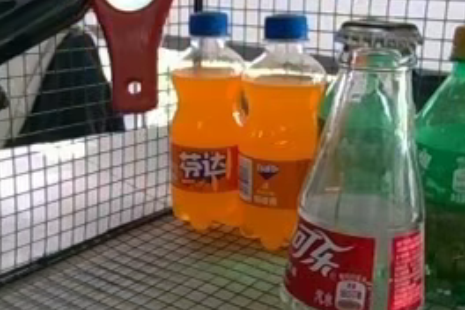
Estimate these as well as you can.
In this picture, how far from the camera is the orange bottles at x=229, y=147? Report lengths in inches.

20 in.

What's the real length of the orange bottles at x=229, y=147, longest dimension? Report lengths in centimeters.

16 cm.

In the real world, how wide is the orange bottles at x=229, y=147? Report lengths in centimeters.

5 cm.

